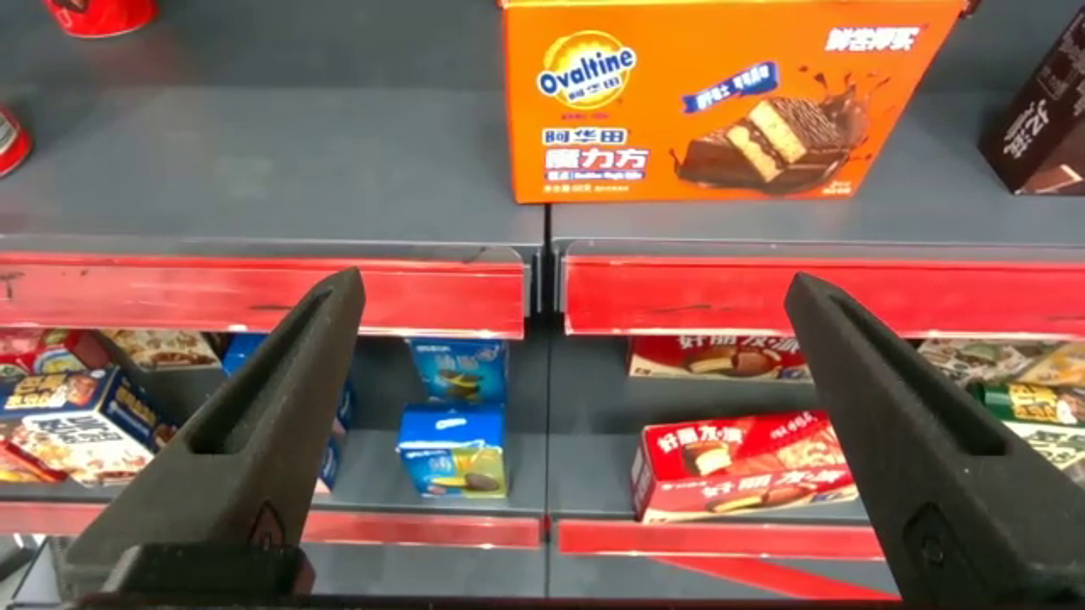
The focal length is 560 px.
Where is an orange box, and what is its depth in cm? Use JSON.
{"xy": [709, 99], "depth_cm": 23.3}
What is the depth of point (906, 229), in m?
0.259
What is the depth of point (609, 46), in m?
0.218
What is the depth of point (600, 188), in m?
0.268
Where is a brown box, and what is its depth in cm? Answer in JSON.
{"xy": [1034, 146], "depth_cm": 26.2}
